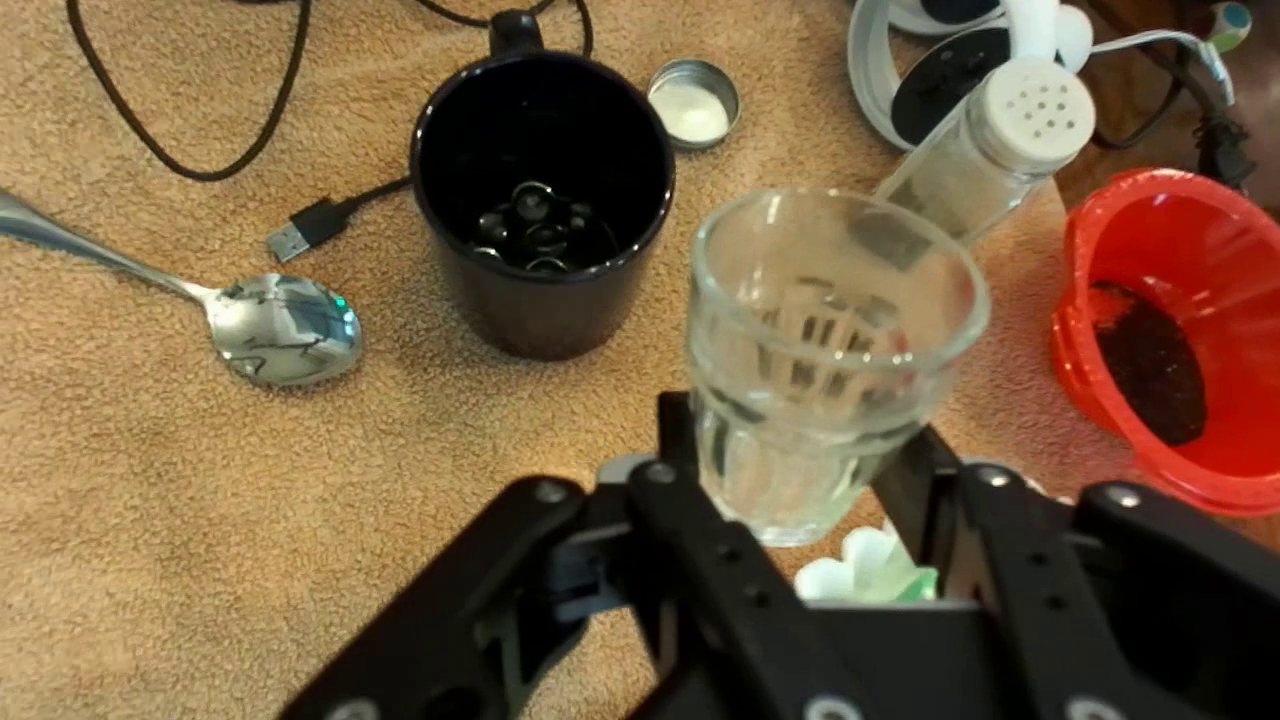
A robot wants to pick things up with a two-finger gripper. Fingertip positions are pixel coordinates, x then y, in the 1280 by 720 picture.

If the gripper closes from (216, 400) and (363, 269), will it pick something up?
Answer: No

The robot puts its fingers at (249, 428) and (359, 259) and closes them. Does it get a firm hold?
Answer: No

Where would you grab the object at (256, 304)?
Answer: [[240, 425], [338, 246]]

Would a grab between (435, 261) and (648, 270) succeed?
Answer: Yes

